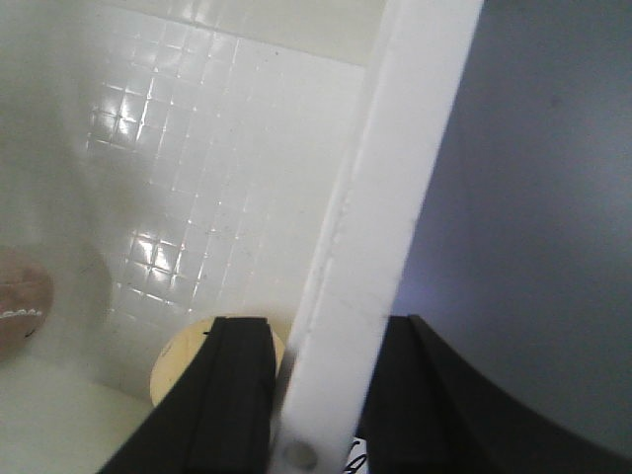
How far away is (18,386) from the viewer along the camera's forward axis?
0.33 m

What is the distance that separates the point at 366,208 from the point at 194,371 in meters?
0.04

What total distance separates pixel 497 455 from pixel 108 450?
313 millimetres

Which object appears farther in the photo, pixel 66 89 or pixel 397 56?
pixel 66 89

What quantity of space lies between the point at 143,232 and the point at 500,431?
0.29 meters

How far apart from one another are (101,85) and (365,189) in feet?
1.03

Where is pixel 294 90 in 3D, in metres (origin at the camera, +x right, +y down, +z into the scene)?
(-0.014, -0.087, 0.324)

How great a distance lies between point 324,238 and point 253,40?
29.0 centimetres

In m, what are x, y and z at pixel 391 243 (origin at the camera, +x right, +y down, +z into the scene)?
(0.013, 0.004, 0.085)

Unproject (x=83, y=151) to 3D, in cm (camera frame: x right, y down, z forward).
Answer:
(-16.5, -4.9, 34.9)

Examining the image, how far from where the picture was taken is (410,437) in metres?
0.07

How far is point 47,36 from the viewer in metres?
0.37

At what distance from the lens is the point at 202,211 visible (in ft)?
1.05

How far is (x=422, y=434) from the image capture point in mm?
75

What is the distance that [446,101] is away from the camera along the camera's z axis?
86 millimetres

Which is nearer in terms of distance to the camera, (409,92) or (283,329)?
(409,92)

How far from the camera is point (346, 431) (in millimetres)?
82

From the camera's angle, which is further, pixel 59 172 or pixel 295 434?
pixel 59 172

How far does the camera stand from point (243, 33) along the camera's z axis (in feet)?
1.13

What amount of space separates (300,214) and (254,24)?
13.3 centimetres

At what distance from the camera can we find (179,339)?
333 millimetres
